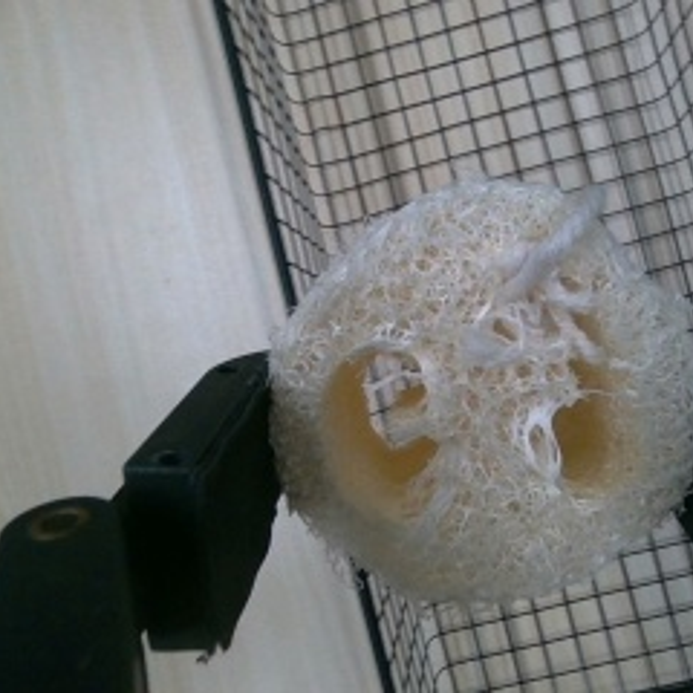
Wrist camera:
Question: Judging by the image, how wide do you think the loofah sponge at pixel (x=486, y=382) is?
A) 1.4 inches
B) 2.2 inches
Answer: B)

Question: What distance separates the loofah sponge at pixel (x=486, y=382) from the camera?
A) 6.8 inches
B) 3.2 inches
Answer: B)

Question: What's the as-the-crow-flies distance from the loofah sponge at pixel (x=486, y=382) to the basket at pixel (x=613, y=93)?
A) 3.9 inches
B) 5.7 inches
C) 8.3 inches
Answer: C)

